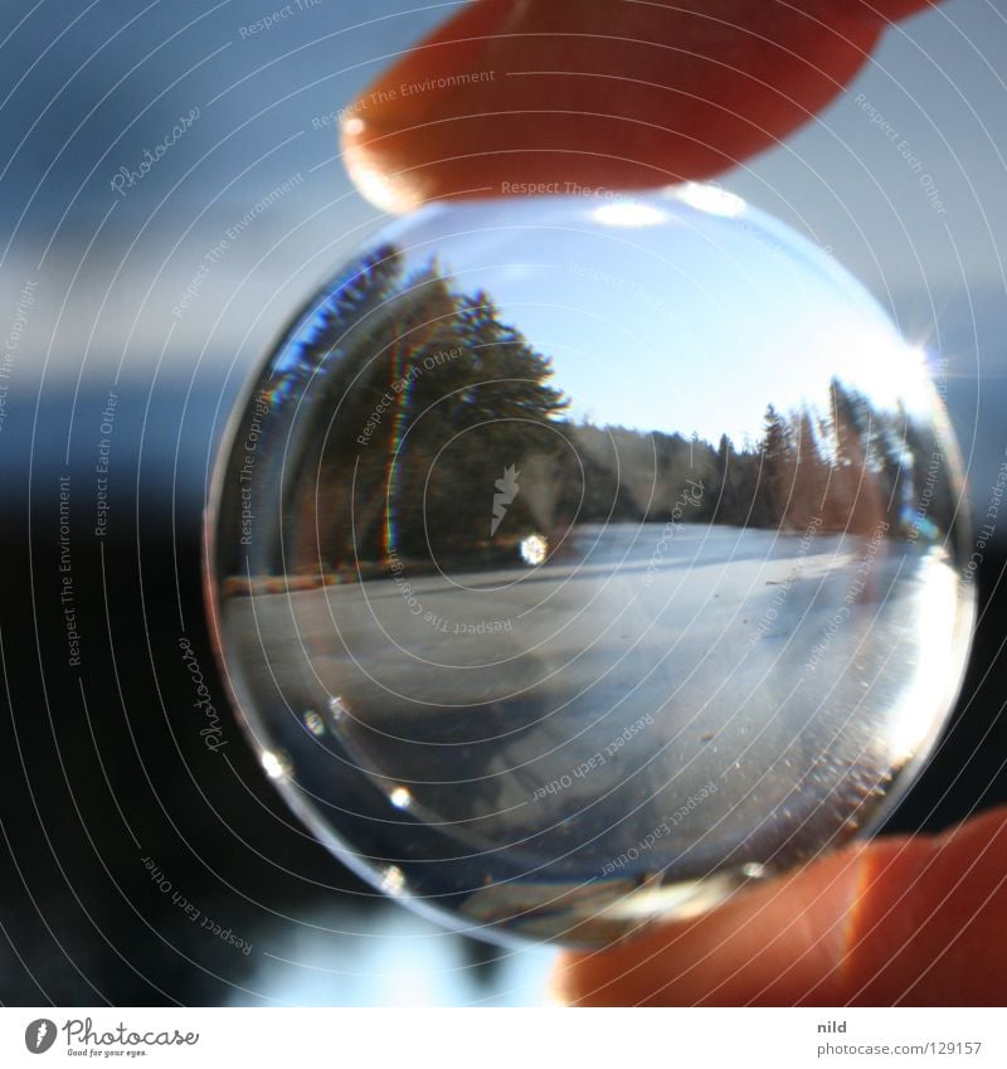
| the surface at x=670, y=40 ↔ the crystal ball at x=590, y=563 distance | 34 mm |
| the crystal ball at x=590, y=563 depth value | 46 mm |
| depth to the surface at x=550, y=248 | 45 mm |
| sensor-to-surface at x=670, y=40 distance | 47 mm |
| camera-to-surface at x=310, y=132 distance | 46 mm |
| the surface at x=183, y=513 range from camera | 47 mm |
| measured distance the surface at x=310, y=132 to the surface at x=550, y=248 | 17 mm |
